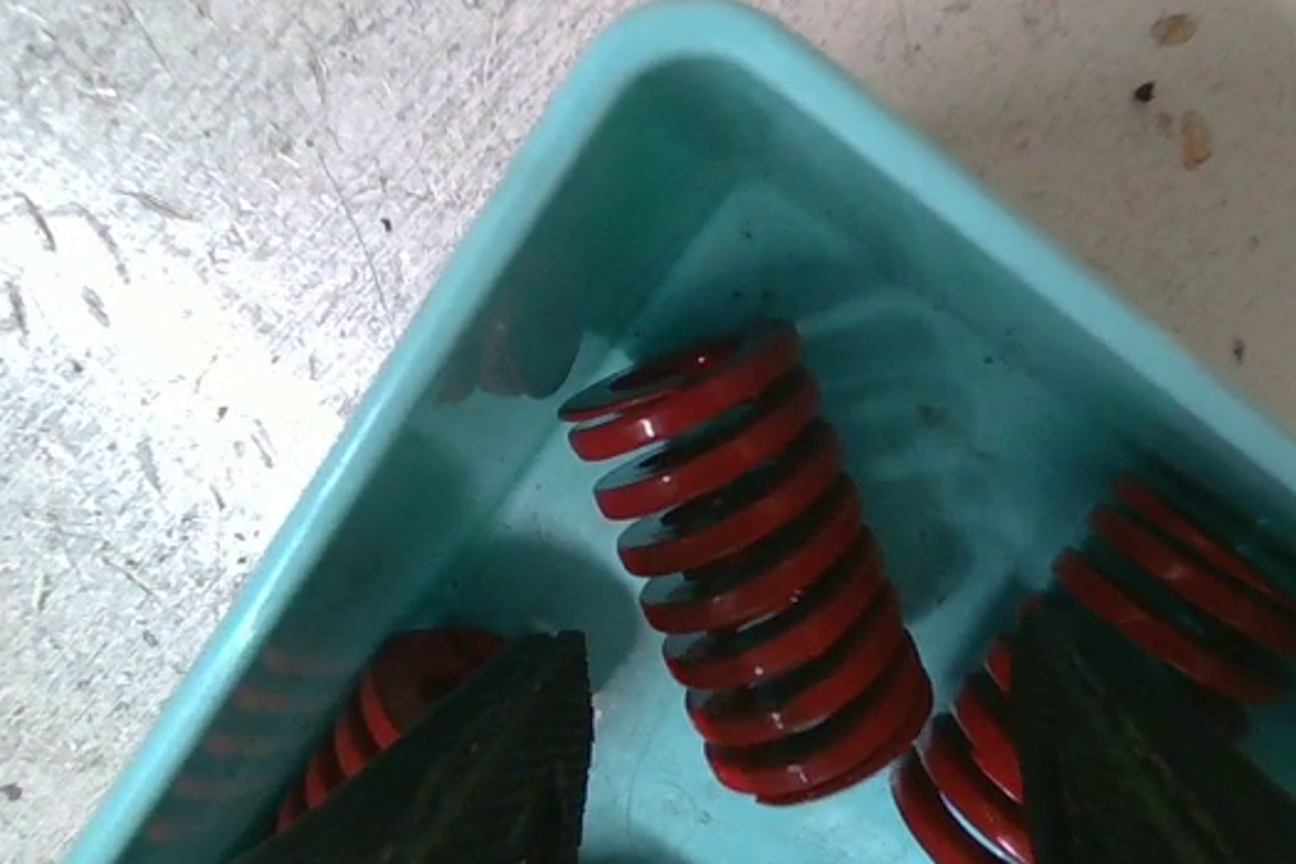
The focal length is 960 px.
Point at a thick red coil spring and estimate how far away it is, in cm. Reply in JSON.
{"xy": [768, 596], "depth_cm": 10.4}
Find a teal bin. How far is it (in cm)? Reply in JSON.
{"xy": [983, 472], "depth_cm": 13.1}
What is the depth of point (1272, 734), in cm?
11.4
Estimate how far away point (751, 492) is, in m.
0.105
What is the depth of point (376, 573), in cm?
8.7
